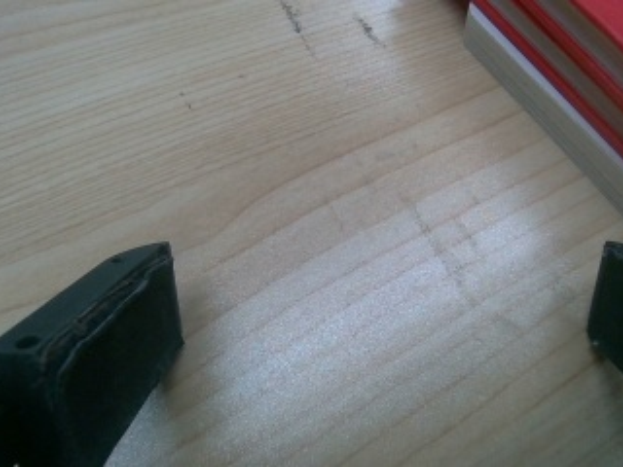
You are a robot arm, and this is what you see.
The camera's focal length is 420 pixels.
**Question:** what is the distance from camera to the surface at (256, 49) minus the distance to the surface at (180, 339)
In cm, please. No need to be exact. Just the number.
**Answer:** 4

**Question:** Which of the surface at (199, 92) and the surface at (166, 292) is the camera farther from?
**Answer:** surface at (199, 92)

**Question:** So how far away from us is the surface at (53, 20) in this picture in cm? No need to be exact. Just the number.
**Answer:** 15

**Question:** How far is the surface at (509, 401) located from the surface at (180, 339) in cm? No need to be exact. Just the number.
**Answer:** 7

**Question:** How far off is the surface at (230, 431) from whoever took this picture in cm? No need to be exact. Just the number.
**Answer:** 9

